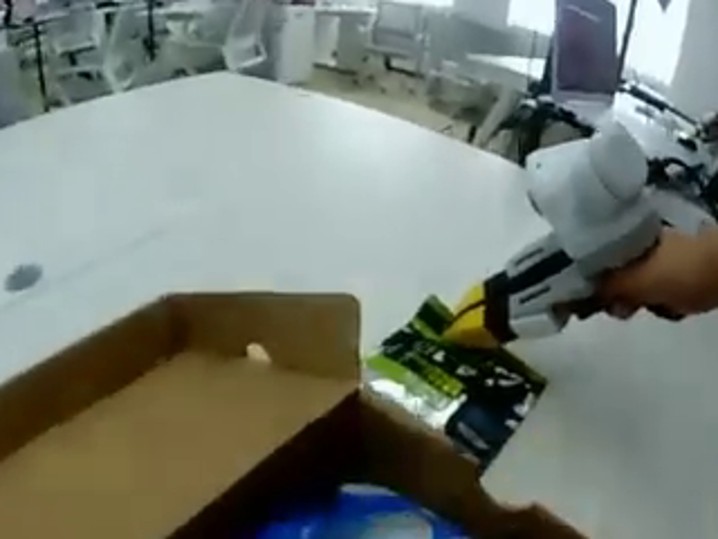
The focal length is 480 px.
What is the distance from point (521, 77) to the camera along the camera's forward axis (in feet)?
6.520

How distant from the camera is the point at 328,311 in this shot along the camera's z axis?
0.216 m

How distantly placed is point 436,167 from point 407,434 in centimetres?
54.4

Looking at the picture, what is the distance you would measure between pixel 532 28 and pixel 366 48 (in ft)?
5.542

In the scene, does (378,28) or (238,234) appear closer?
(238,234)

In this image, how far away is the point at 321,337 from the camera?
8.65 inches

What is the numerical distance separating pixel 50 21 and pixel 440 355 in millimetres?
3524

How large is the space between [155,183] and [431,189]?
13.50 inches

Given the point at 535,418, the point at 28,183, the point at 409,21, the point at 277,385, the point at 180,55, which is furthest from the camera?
the point at 409,21

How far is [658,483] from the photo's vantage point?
27.5cm

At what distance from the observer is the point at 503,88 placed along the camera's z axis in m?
2.183

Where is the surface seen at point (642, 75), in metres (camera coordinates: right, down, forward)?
(2.598, -1.831, 3.482)

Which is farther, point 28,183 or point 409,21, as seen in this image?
point 409,21

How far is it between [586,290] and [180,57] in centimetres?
320.3

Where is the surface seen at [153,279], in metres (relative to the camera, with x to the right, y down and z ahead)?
(-0.174, 0.005, 0.379)

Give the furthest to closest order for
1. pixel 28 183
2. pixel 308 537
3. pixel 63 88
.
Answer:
1. pixel 63 88
2. pixel 28 183
3. pixel 308 537

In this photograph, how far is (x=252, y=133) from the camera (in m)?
0.699

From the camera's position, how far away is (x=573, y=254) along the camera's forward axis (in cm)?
25.9

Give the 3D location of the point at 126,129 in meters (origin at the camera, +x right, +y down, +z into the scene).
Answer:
(-0.369, -0.244, 0.692)

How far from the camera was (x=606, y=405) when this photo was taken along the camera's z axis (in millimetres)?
334

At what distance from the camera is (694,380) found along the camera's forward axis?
377 mm

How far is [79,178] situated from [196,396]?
45.3cm

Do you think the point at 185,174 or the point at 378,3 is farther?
the point at 378,3
